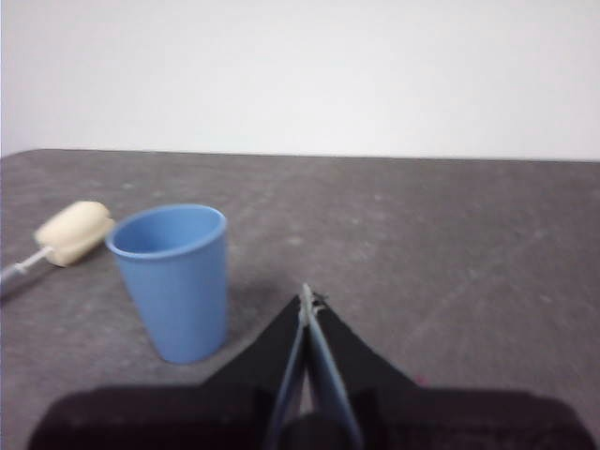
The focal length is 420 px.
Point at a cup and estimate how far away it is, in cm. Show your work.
Position in the image: (155, 243)
Endpoints: (155, 208), (219, 346)
Size in pixels = sqrt((219 - 155)^2 + (346 - 208)^2) = 152 px
Actual size: about 12.2 cm
Depth = focal length * actual size / size in pixels = 420 * 12.2 / 152 = 33.7 cm
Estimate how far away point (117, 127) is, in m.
0.882
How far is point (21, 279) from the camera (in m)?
0.456
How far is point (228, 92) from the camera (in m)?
0.779
